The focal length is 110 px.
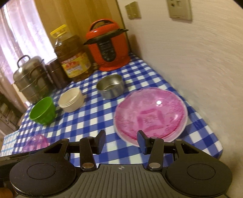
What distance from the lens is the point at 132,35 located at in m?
0.583

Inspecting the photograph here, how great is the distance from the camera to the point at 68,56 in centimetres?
52.4

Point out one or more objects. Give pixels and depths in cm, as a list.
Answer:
- pink plate (150, 115): 31.9 cm
- white plate (121, 134): 26.8 cm

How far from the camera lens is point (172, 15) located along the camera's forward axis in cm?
20.5

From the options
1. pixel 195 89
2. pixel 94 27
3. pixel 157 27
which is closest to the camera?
pixel 195 89

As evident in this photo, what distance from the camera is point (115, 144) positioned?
29.7 centimetres

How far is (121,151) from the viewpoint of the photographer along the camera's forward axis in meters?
0.277

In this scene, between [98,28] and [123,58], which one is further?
[123,58]

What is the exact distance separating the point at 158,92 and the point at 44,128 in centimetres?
50.6

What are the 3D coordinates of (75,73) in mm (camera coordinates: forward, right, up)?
(594, -258, 183)

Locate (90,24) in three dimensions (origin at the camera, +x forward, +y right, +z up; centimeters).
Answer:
(57.9, -20.0, 51.7)

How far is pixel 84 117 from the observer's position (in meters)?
0.410

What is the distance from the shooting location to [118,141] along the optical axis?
301 mm

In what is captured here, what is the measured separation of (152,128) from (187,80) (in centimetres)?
17.8

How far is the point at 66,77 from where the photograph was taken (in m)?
0.662

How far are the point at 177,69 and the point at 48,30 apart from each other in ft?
2.574

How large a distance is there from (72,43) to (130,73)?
1.159ft

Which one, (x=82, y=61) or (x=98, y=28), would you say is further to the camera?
(x=82, y=61)
